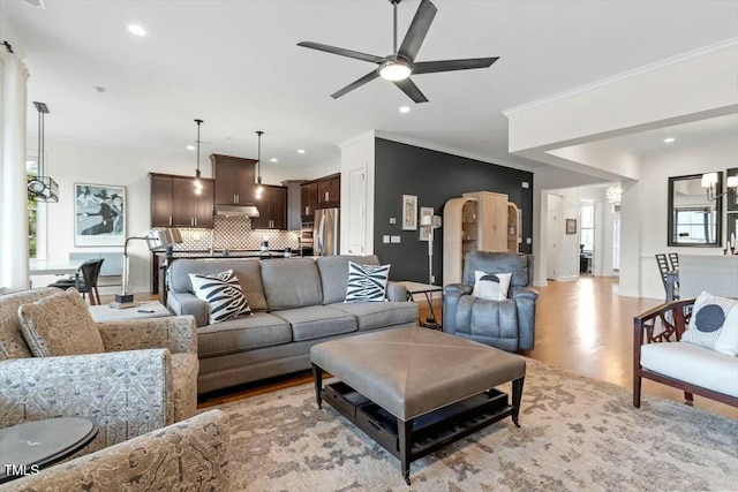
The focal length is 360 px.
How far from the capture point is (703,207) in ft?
20.9

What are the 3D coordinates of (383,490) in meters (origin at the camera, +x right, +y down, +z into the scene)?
(0.07, 1.12, 1.65)

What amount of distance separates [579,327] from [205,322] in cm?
441

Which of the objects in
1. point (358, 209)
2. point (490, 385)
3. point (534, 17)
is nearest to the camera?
point (490, 385)

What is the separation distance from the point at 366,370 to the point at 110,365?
1136mm

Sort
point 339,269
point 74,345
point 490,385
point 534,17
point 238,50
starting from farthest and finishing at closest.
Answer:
point 339,269 → point 238,50 → point 534,17 → point 490,385 → point 74,345

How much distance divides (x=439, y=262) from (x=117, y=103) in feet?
17.5

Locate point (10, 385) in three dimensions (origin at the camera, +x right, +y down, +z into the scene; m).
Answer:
(-1.26, 0.49, 1.26)

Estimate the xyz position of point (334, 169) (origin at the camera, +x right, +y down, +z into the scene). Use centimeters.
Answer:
(-75, -169, 797)

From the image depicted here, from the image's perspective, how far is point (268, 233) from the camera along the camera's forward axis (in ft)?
27.5

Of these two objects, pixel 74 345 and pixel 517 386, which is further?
pixel 517 386

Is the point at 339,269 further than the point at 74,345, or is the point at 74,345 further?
the point at 339,269

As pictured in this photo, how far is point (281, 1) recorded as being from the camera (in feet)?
8.18

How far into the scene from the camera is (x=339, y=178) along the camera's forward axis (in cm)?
678

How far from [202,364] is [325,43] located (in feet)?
8.95

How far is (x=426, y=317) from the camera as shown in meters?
5.07

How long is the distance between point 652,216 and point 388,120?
579 centimetres

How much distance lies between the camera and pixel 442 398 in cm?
176

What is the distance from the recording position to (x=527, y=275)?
12.8 feet

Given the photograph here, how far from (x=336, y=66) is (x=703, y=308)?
136 inches

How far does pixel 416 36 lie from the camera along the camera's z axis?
215cm

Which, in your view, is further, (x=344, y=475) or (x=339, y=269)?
(x=339, y=269)

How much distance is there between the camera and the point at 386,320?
343cm
